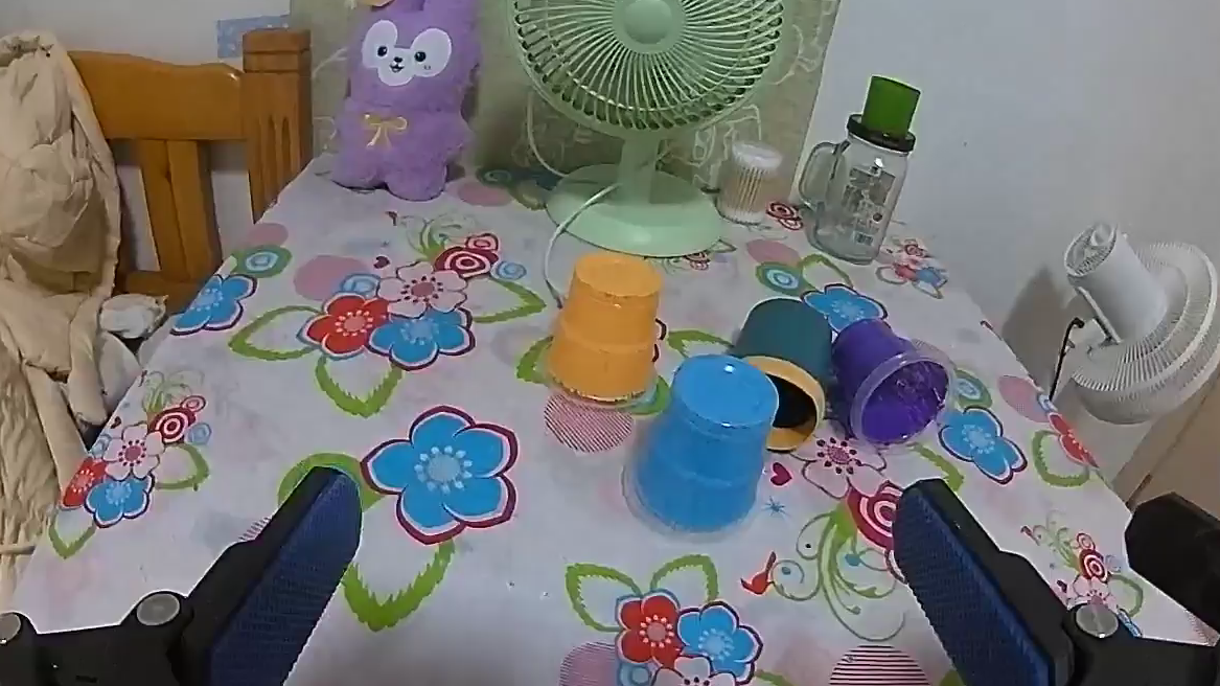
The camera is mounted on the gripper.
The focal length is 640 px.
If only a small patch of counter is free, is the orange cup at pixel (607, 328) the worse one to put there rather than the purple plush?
no

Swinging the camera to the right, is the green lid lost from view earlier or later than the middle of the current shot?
later

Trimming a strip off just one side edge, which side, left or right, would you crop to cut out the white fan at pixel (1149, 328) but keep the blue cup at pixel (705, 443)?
right

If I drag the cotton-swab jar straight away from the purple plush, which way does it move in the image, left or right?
right

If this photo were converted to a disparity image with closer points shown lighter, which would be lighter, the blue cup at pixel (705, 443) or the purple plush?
the blue cup

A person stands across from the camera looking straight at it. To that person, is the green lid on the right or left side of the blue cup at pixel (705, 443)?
left

